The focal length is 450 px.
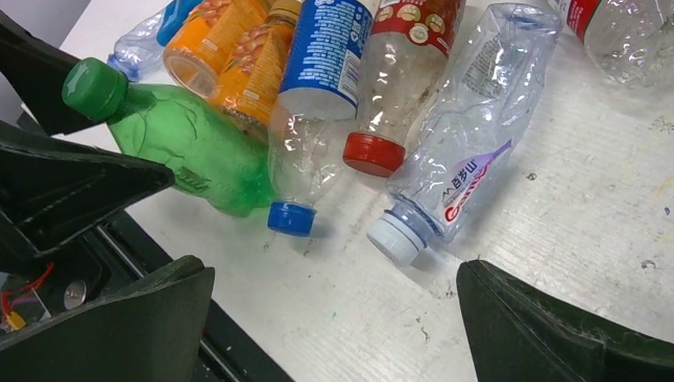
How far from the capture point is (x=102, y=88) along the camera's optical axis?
239 mm

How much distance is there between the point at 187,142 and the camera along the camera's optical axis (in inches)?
10.88

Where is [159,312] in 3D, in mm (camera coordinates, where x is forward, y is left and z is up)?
(108, 43, -29)

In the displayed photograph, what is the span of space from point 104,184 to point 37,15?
0.525 metres

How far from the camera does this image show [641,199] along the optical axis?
24.3 centimetres

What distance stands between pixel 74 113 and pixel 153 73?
0.219 m

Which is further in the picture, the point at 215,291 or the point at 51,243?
the point at 215,291

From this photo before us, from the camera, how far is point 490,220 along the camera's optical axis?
0.906 feet

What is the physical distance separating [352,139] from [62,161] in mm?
165

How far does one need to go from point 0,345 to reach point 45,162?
0.583 ft

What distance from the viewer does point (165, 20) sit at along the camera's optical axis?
18.79 inches

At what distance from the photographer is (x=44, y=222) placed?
230 millimetres

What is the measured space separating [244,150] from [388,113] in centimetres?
10.2

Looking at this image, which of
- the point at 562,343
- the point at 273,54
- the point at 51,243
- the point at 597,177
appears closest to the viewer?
the point at 562,343

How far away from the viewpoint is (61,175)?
0.223 metres

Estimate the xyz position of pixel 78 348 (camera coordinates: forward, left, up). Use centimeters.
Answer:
(7.6, 4.4, -2.7)

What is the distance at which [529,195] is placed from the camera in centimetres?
27.1

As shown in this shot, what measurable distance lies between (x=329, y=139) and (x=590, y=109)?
0.536 feet

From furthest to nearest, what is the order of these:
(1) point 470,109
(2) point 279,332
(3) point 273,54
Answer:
(3) point 273,54 > (2) point 279,332 > (1) point 470,109

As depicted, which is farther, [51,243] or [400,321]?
[400,321]

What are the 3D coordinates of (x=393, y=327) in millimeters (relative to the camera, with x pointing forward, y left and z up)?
(280, -36, -85)

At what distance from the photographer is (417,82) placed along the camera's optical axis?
0.295 meters
